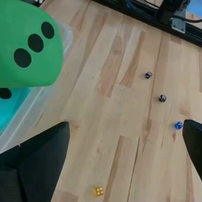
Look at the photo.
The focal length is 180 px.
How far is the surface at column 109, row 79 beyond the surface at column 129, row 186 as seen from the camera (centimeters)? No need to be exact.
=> 11 centimetres.
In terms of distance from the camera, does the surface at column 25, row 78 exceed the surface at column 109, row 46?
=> Nope.
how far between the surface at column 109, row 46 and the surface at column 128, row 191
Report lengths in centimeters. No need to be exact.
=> 37 centimetres.
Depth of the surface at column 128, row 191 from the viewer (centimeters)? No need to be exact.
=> 34 centimetres.
